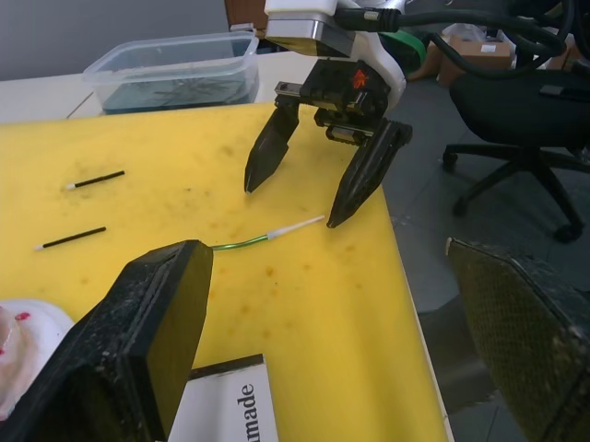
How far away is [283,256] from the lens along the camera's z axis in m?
0.239

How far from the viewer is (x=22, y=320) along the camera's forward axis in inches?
7.74

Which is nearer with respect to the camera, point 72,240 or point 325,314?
point 325,314

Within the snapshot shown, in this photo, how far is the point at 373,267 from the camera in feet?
0.740

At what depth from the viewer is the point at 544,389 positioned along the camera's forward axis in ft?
0.206

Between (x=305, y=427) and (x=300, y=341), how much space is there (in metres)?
0.042

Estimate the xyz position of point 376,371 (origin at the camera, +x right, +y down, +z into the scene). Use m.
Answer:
(0.039, 0.073, 0.177)

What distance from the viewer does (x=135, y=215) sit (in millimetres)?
283

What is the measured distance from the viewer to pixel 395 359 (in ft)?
0.594

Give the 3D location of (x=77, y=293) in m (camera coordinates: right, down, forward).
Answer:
(-0.138, 0.046, 0.230)

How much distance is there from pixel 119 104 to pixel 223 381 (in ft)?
1.284

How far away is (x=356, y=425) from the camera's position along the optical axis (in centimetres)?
16.0

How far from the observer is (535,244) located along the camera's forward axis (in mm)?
1221

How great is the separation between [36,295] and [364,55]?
0.260 meters

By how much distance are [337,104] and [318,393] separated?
0.173m

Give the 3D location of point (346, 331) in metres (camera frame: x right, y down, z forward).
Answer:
(0.027, 0.059, 0.195)

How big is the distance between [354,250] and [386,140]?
0.238 ft

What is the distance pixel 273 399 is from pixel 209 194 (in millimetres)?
172

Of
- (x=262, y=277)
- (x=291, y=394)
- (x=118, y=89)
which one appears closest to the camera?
(x=291, y=394)

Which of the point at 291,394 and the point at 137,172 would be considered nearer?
the point at 291,394

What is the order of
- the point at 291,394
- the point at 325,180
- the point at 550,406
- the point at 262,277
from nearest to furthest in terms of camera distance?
the point at 550,406 < the point at 291,394 < the point at 262,277 < the point at 325,180

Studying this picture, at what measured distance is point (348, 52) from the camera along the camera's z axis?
22.8 centimetres

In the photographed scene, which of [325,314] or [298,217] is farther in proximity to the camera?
[298,217]
